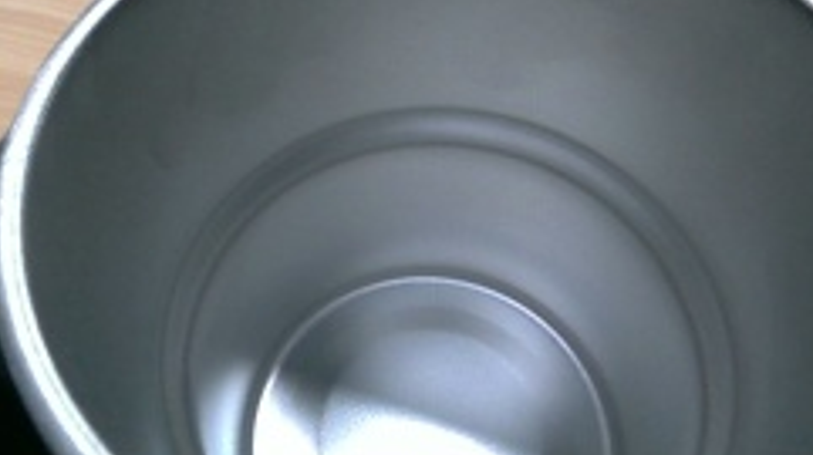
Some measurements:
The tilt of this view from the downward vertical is 42°.
